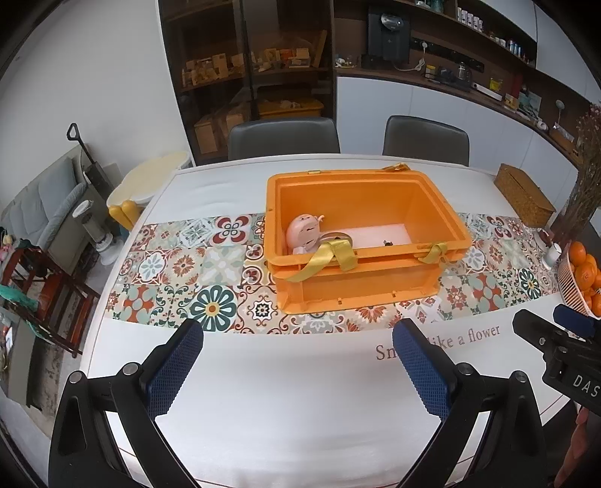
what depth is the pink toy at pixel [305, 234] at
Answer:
Maybe 40.0 cm.
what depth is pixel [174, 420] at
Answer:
Maybe 25.4 cm.
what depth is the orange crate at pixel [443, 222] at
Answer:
Maybe 31.4 cm.
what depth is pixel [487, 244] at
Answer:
Maybe 43.6 cm.
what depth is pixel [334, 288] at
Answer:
Maybe 33.6 cm.
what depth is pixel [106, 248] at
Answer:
Maybe 140.2 cm.
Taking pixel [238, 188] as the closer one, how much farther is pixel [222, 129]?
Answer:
About 59.6 cm further away.
